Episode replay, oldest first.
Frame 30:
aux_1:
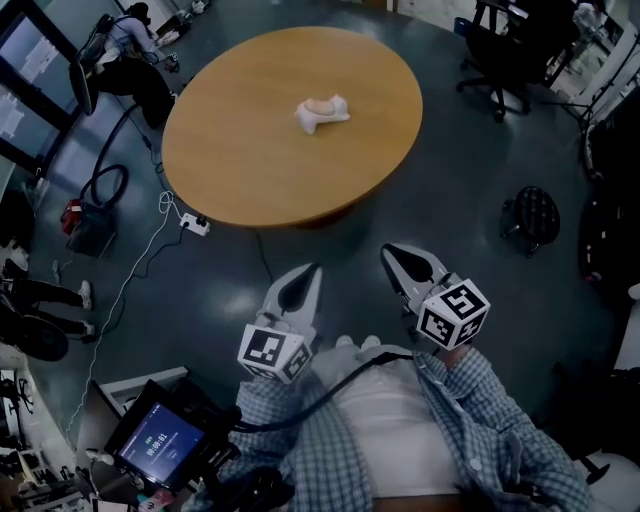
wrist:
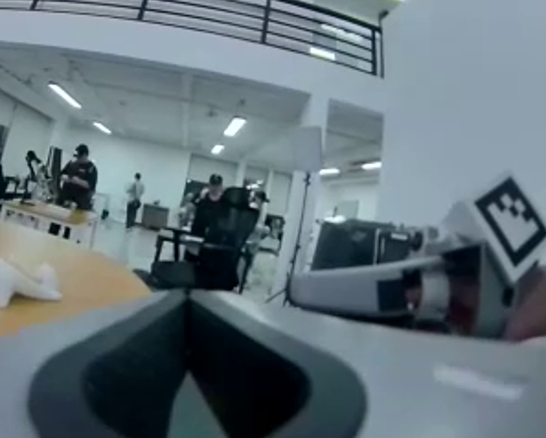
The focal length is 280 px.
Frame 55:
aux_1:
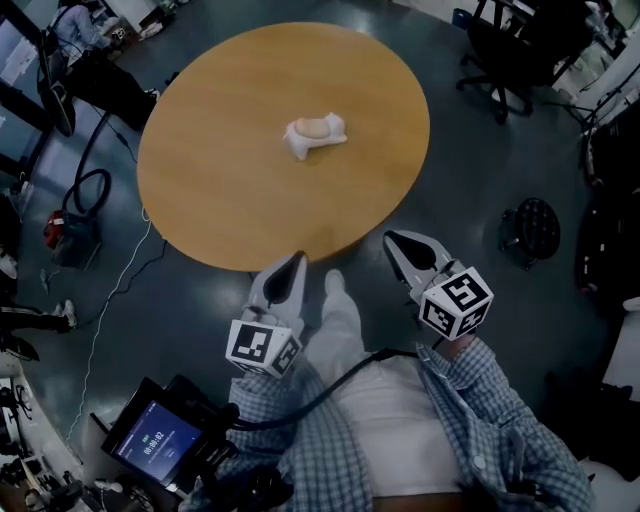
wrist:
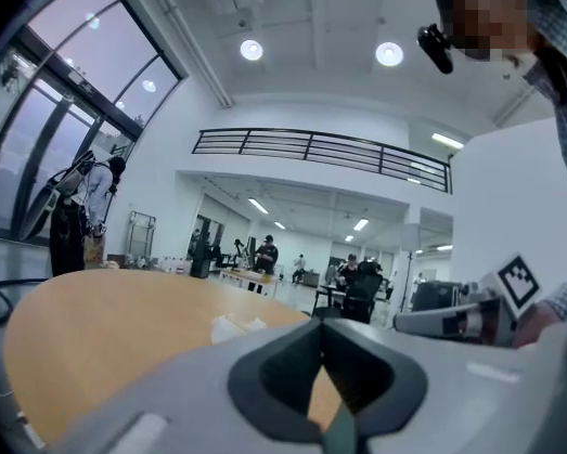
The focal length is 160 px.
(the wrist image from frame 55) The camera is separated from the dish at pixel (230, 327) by 1.1 feet.
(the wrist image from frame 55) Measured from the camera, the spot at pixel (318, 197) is 12.1 feet away.
